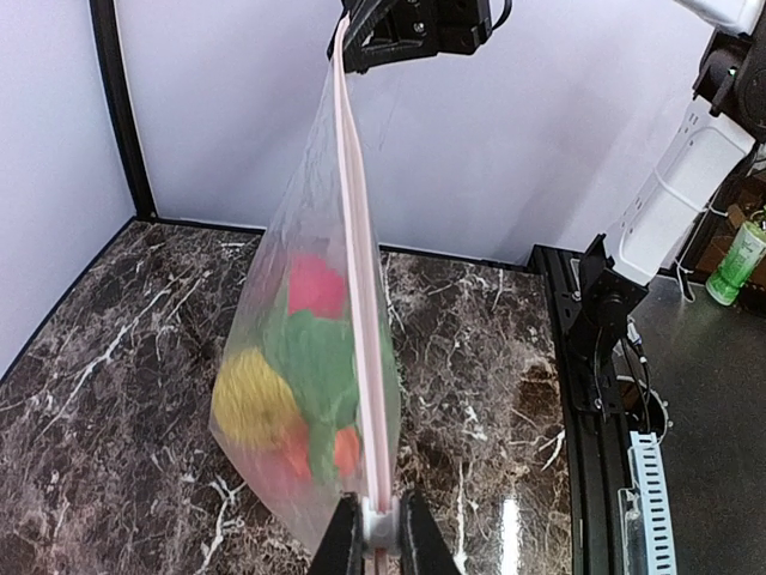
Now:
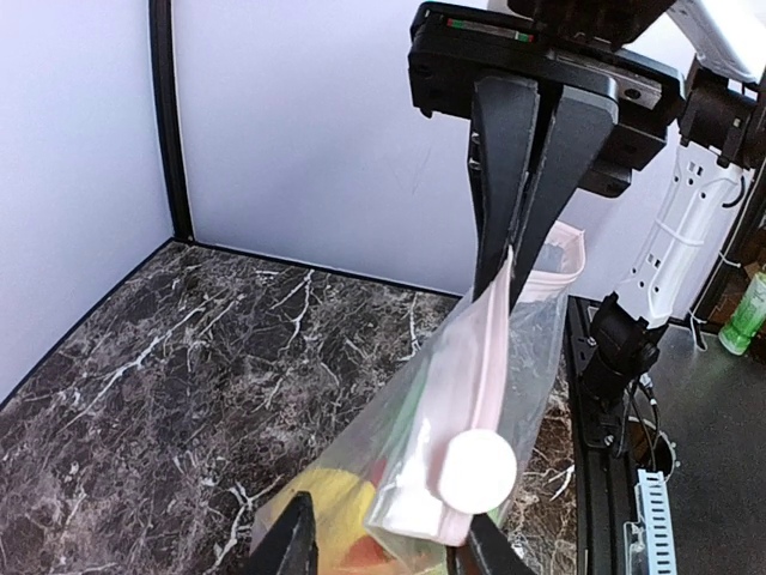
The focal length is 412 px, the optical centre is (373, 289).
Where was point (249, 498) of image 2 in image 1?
[231, 492]
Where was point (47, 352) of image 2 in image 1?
[16, 356]
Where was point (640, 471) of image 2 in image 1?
[633, 433]
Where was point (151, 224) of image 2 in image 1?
[110, 208]
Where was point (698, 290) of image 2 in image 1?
[684, 239]
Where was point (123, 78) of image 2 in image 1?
[66, 58]
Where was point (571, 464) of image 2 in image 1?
[561, 429]
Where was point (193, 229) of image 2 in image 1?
[155, 205]
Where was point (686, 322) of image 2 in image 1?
[672, 272]
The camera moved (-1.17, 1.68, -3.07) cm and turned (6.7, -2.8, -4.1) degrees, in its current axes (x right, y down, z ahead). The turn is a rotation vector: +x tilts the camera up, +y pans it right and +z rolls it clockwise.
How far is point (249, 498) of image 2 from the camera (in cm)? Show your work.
Same point in image 1: (231, 492)
Lens distortion: too large to triangulate
Estimated depth ~ 35.5 cm
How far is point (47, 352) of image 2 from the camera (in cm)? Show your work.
Same point in image 1: (16, 356)
Lens distortion: too large to triangulate
Estimated depth ~ 47.9 cm
